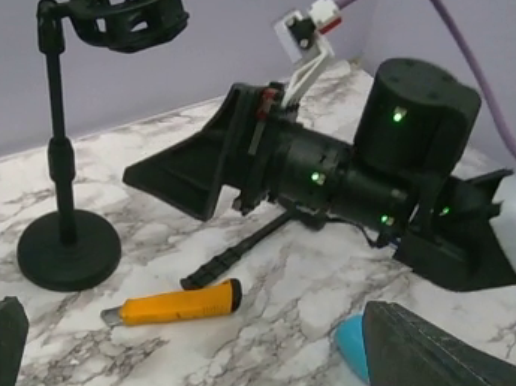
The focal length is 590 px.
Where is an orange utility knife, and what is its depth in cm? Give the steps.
Pixel: (213, 301)
Edge pixels: (106, 321), (241, 294)
Apparent size = sqrt((241 - 106)**2 + (321 - 294)**2) = 138 px
Actual size ~ 13.9 cm
Distance = focal length * actual size / apparent size = 590 * 13.9 / 138 = 59.4 cm
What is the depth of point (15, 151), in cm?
74.4
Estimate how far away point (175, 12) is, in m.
0.429
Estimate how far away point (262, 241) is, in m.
0.685
